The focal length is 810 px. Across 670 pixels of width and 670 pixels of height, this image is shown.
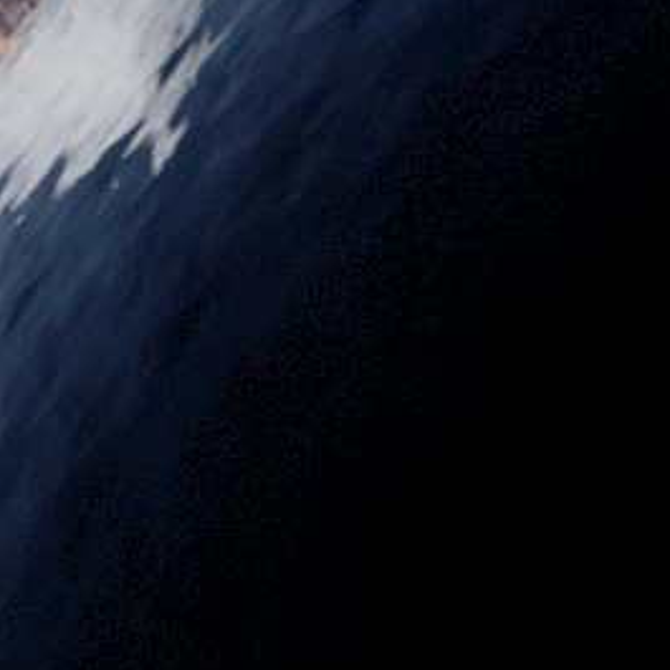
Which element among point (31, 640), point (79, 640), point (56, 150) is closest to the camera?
point (79, 640)

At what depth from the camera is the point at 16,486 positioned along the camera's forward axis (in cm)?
4080

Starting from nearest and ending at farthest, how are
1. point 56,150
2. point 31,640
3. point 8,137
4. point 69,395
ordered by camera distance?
1. point 31,640
2. point 69,395
3. point 56,150
4. point 8,137

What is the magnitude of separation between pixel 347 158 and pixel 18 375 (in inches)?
956

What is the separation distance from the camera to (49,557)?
3546cm

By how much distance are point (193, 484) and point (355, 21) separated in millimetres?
25969

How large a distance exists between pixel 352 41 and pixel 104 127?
2618cm

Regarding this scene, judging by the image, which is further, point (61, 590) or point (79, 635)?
point (61, 590)

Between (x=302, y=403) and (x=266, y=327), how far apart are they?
5116 millimetres

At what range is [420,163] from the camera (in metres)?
32.5

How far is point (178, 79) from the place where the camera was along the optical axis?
5594 centimetres

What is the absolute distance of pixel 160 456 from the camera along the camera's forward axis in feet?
111

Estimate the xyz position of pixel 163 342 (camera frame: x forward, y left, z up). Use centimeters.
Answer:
(3858, 810, -34)

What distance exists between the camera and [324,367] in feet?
98.0

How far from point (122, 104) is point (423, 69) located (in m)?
32.2

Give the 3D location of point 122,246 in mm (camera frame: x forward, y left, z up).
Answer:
(47415, 12281, 5156)

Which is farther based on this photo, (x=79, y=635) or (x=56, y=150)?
(x=56, y=150)

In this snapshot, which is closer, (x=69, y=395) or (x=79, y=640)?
(x=79, y=640)

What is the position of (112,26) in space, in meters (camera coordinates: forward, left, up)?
(74.44, 20.19, 28.12)

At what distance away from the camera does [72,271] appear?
50.5 m

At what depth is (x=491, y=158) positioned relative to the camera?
29.8m

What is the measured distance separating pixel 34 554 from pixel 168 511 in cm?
884

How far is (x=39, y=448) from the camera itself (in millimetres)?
41299
